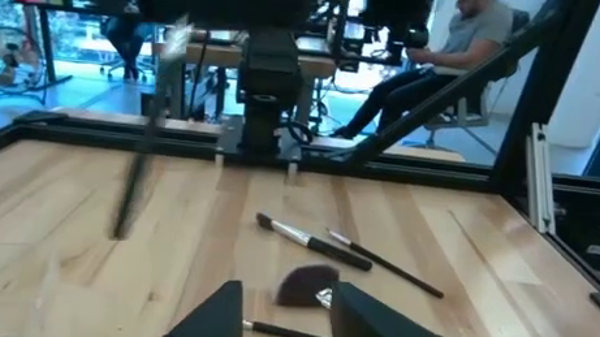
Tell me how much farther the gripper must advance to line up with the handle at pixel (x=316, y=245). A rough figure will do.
31 cm
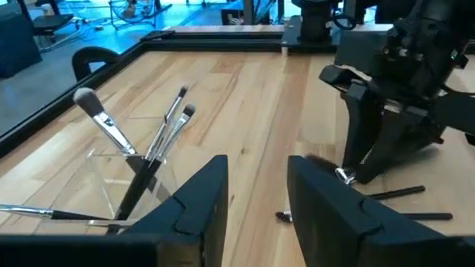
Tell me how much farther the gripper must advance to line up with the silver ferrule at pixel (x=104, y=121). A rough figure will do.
17 cm
